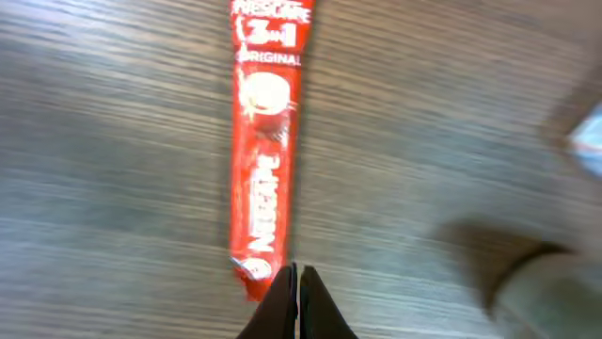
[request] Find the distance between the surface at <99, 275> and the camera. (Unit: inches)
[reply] 6.1
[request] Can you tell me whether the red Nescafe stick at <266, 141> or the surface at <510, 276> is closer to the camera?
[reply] red Nescafe stick at <266, 141>
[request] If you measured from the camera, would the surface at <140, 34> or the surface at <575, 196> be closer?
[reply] surface at <140, 34>
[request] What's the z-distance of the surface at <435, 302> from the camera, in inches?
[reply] 7.0
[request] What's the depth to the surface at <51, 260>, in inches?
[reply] 5.9
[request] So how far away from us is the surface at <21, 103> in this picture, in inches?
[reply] 5.1
